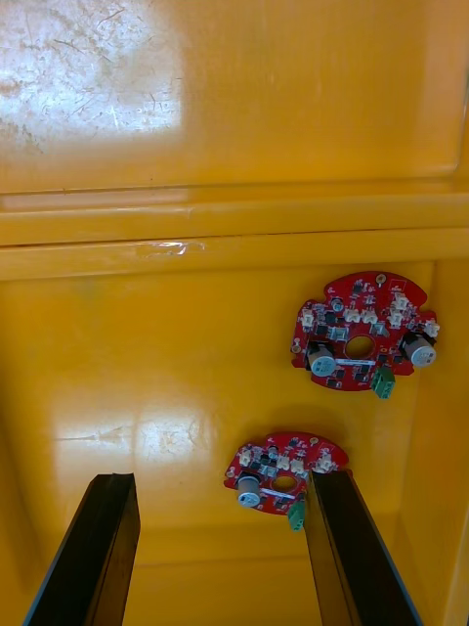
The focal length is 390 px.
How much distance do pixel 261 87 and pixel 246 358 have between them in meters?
0.165

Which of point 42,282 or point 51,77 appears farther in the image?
point 42,282

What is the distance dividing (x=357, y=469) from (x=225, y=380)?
13.3 centimetres

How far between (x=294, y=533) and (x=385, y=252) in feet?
0.852

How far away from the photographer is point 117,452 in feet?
0.940

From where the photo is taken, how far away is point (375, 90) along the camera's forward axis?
21.2 centimetres

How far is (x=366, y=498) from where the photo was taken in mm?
311

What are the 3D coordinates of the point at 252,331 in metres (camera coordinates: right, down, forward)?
(0.018, 0.018, 0.256)

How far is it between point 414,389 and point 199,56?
256 millimetres

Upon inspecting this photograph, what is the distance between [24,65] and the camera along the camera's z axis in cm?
20.3

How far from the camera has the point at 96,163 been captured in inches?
8.70

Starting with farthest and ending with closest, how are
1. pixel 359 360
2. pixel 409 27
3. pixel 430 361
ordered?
pixel 359 360 > pixel 430 361 > pixel 409 27

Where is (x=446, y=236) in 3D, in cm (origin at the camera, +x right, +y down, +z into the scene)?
(10.1, -3.1, 17.4)

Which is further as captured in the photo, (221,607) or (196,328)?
(221,607)

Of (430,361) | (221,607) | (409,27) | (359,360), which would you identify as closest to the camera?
(409,27)

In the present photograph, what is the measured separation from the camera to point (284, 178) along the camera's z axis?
226 mm

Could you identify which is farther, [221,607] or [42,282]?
[221,607]

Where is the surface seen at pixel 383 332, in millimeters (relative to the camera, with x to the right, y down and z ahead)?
(102, 18, 247)

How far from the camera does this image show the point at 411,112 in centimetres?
21.6

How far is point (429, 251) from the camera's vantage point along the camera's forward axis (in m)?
0.176

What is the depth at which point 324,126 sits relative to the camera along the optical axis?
0.714 ft

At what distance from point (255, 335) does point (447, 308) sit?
0.121 meters

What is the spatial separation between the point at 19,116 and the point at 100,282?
102 mm
